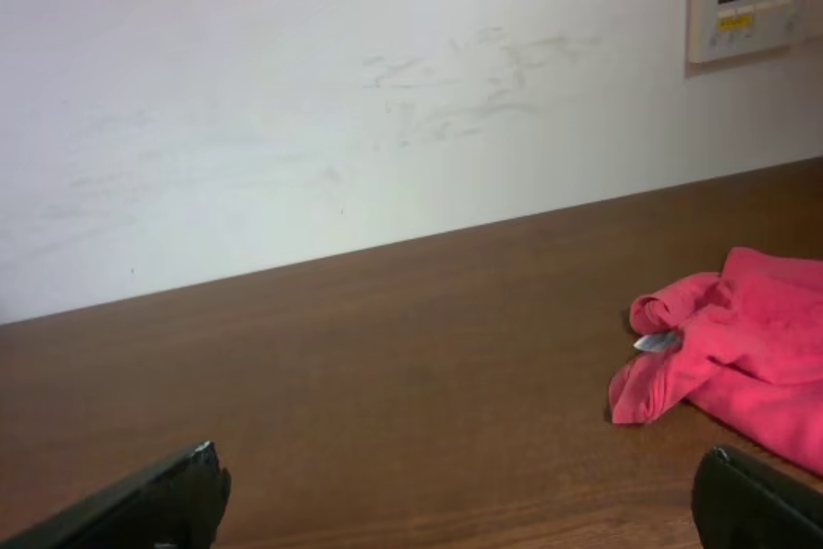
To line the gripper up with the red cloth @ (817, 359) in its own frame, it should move 21.7 cm to the right and 9.9 cm down.
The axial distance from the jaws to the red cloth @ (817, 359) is 19.0 cm.
